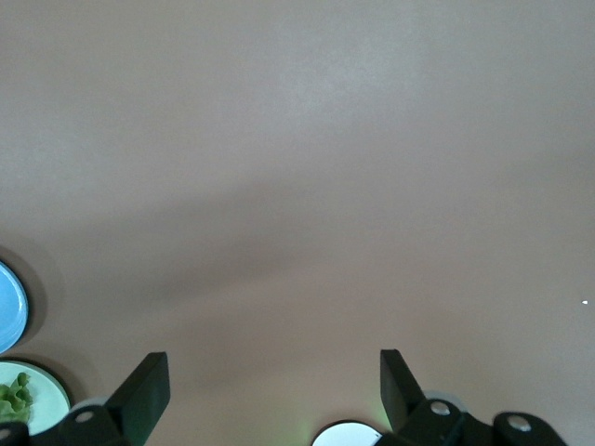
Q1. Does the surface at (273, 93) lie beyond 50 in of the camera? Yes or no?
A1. no

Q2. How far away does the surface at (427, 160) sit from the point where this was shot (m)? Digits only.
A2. 0.561

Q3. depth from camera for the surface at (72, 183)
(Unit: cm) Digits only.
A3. 54.9

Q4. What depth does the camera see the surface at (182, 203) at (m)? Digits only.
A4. 0.563

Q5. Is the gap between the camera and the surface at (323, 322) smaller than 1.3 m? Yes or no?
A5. yes

